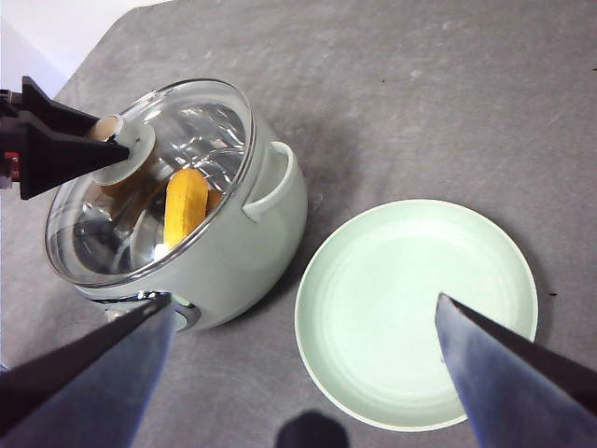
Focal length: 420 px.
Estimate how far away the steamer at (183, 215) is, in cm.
36.6
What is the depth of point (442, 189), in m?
0.42
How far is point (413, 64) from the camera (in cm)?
52.2
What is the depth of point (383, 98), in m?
0.51
